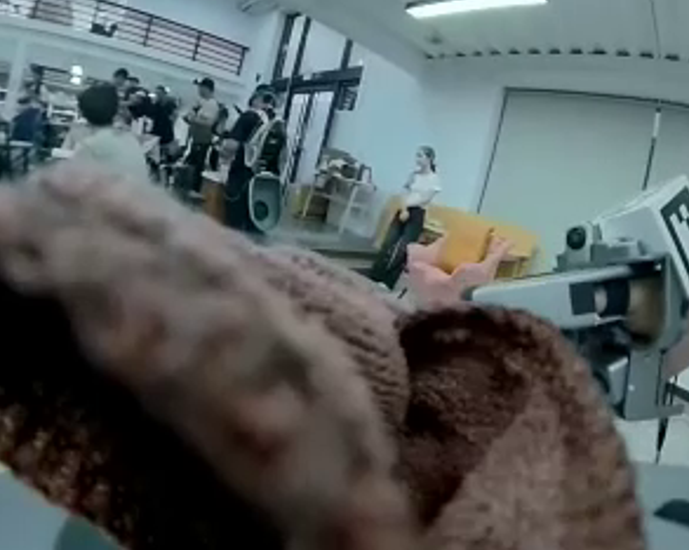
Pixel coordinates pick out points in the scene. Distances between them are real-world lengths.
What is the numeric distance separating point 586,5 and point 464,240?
229.0cm

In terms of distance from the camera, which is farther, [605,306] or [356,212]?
[356,212]

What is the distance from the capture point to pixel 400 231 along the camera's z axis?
350.3 cm

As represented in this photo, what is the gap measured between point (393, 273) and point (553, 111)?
262.5cm

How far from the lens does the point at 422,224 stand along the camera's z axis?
3.507 meters

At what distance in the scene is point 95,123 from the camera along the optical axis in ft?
5.099

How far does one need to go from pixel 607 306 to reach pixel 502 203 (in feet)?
14.128

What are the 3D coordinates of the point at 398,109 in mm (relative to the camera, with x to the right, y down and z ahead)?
(837, -2433, 4921)

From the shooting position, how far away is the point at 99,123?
1.566 m

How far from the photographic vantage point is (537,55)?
3.399 m

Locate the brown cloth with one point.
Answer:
[320,468]

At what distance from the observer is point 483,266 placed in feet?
9.328

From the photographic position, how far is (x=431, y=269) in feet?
9.399

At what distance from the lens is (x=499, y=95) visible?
387.1 cm

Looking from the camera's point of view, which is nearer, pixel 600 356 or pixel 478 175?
pixel 600 356

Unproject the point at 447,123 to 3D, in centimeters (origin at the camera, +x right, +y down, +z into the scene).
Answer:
(139.9, -197.7, 440.3)

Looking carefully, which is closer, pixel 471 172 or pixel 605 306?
pixel 605 306

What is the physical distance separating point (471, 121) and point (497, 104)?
38.2cm
